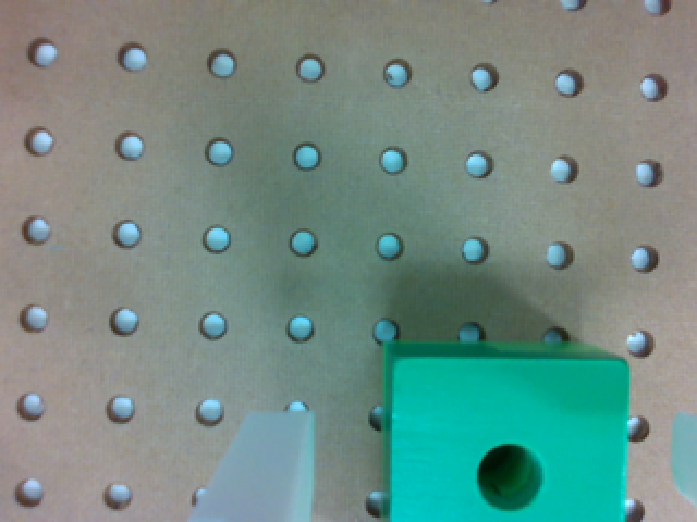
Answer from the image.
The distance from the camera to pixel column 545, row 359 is 7 inches.
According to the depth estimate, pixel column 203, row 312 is 8 inches from the camera.
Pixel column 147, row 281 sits 8 inches from the camera.
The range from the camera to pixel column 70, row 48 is 8 inches.
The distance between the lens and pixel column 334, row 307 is 8 inches.
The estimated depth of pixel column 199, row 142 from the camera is 8 inches.
